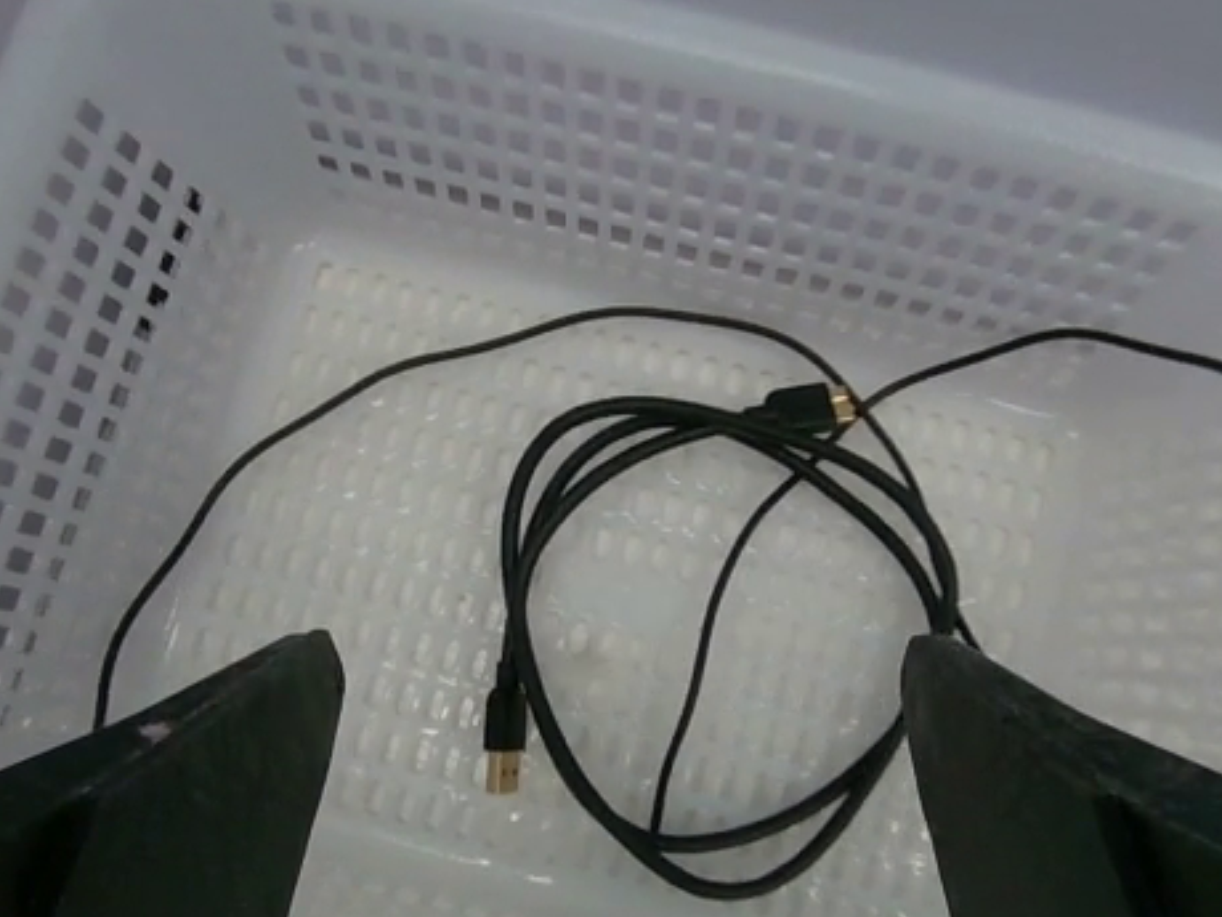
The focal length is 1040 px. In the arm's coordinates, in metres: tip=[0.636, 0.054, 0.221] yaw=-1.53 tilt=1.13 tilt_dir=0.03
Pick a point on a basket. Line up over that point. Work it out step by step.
Basket: at (264, 163)
Spot straight below the gripper: (625, 730)
Gap right in the picture ≈ -0.110 m
Gap up in the picture ≈ 0.167 m
Picture right, in the arm's axes = (cos(yaw), sin(yaw)) = (cos(-1.53), sin(-1.53)) = (0.041, -0.999)
Picture up, in the arm's axes = (-sin(yaw), cos(yaw)) = (0.999, 0.041)
Move = gap right · picture right + gap up · picture up = -0.110 · (0.041, -0.999) + 0.167 · (0.999, 0.041) = (0.162, 0.117) m
Target = tip + move = (0.636, 0.054) + (0.162, 0.117) = (0.798, 0.171) m
Length of the move = √(0.162² + 0.117²) = 0.200 m
Lined up already (within 0.02 m)? 0.200 ≥ 0.02, so no
